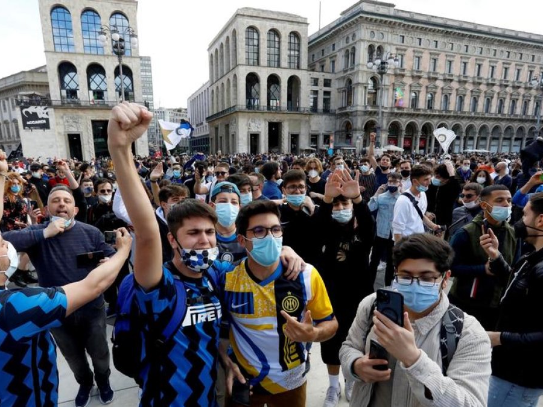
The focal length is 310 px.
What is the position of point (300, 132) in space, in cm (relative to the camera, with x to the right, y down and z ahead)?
(398, -1018, 4435)

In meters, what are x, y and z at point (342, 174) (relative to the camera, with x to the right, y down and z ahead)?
(0.76, -0.31, 3.38)

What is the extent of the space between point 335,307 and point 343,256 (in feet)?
1.80

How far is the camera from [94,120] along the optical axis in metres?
32.9

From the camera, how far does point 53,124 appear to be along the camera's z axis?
30.7 m

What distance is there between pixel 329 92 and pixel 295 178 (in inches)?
1861

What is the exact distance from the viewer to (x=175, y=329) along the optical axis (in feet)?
5.34

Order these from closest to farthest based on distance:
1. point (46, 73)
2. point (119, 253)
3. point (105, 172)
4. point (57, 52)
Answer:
point (119, 253) → point (105, 172) → point (57, 52) → point (46, 73)

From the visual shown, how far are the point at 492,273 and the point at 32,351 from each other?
11.3 feet

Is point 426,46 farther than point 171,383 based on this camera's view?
Yes

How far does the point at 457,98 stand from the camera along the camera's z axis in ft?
163

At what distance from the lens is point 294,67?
43104 mm

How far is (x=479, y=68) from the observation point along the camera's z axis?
50.2 m

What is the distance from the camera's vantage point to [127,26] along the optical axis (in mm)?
32966

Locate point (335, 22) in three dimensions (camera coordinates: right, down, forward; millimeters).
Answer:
(9169, -26632, 45437)

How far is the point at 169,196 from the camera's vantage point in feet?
12.5

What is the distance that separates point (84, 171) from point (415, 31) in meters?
50.2

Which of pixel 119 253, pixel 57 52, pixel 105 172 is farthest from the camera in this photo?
pixel 57 52

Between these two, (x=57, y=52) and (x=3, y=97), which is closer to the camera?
(x=57, y=52)

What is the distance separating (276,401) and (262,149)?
40.9m

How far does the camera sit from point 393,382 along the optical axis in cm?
159

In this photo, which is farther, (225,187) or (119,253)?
(225,187)

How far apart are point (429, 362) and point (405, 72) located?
5112cm
